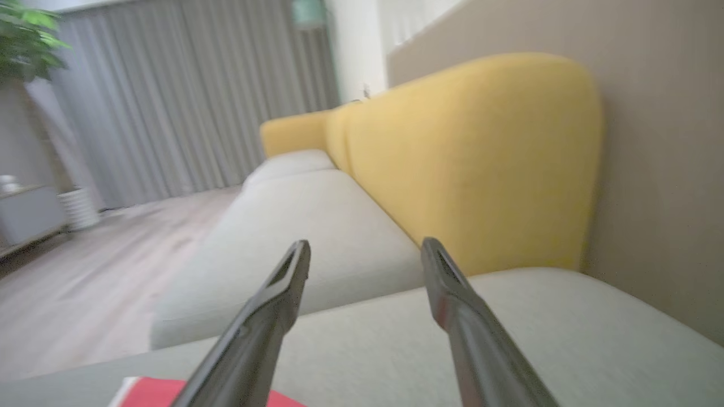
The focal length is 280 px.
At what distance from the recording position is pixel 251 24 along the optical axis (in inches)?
114.08

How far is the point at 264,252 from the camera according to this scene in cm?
60.9

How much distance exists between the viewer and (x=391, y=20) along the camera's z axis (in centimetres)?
147.7

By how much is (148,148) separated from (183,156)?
0.36 m

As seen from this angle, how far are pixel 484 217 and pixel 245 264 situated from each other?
18.56 inches

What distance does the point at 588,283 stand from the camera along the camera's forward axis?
1.259 ft

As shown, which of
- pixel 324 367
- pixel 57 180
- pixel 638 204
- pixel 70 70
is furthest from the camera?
pixel 70 70

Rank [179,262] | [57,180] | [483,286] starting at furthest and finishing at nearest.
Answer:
[57,180] > [179,262] > [483,286]

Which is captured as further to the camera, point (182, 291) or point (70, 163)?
point (70, 163)

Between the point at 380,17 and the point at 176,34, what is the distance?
99.67 inches

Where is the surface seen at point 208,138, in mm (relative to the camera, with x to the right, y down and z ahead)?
(-1752, -1004, 3166)

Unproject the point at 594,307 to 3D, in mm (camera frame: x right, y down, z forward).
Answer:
(278, 97, 329)

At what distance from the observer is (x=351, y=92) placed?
2.59 metres

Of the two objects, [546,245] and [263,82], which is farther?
[263,82]

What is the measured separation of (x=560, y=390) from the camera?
0.23 metres

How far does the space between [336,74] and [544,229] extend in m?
3.27

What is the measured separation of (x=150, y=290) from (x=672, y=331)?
1.66 metres

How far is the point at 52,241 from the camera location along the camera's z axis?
2.32 meters

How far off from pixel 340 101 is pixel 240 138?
4.120ft

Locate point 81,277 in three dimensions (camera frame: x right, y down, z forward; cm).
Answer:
(-159.8, 28.7, 152.7)

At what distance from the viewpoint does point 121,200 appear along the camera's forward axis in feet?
10.35

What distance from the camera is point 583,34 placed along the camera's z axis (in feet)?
1.64

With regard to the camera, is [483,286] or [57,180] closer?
[483,286]
